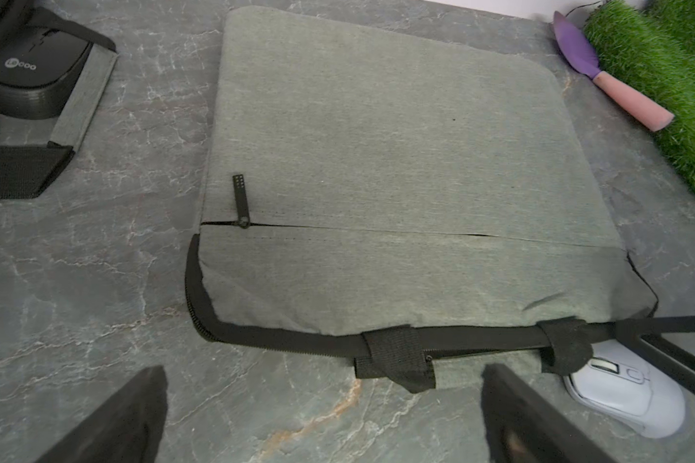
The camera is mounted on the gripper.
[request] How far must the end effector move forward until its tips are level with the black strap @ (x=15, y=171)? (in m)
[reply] Roughly 0.164 m ahead of the tips.
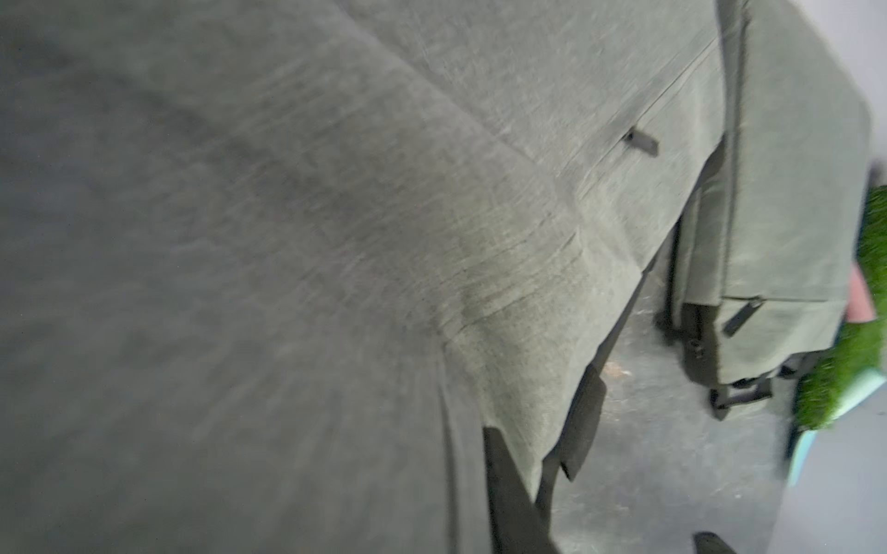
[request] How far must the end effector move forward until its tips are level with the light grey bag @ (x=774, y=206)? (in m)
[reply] Roughly 0.173 m ahead of the tips.
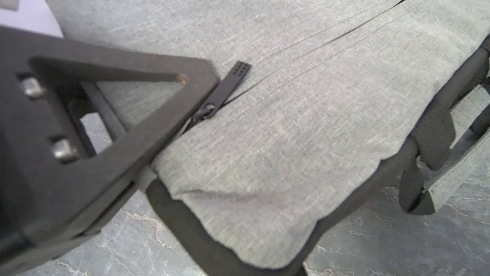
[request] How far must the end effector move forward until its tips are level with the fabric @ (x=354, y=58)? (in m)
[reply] Roughly 0.075 m ahead of the tips.
